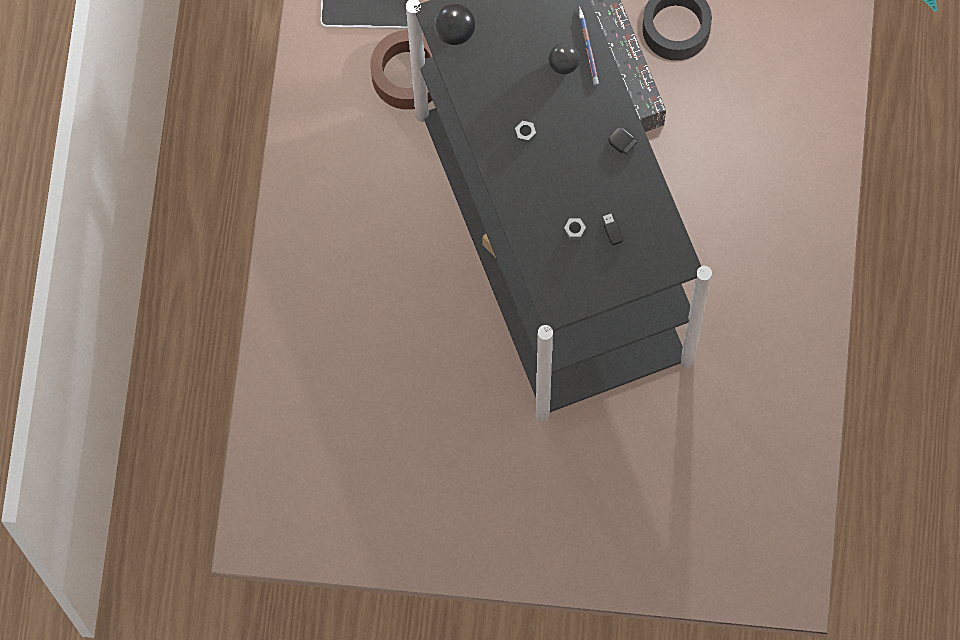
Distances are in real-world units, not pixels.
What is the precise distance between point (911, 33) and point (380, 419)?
137.1 centimetres

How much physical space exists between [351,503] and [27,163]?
1.129 metres

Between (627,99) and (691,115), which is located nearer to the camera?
(627,99)

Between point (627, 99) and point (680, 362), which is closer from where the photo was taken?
point (627, 99)

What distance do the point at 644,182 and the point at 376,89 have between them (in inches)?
25.97

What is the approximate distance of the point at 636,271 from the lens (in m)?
4.541

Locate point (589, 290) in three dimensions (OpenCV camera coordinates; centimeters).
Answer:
(14.9, -4.0, 453.4)

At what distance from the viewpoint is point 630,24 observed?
16.587 feet

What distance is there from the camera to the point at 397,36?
507.8 cm

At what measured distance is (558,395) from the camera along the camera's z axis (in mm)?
4960

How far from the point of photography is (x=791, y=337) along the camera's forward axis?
16.384 ft

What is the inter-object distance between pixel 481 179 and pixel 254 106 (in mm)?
1031

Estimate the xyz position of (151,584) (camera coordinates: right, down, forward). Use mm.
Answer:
(-545, 439, 5530)

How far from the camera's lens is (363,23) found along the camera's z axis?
16.819ft

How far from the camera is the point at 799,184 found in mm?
5058

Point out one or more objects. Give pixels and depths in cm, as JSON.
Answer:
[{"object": "plug", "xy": [622, 140], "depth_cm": 458.1}]

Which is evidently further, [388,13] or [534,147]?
[388,13]

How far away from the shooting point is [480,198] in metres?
4.808
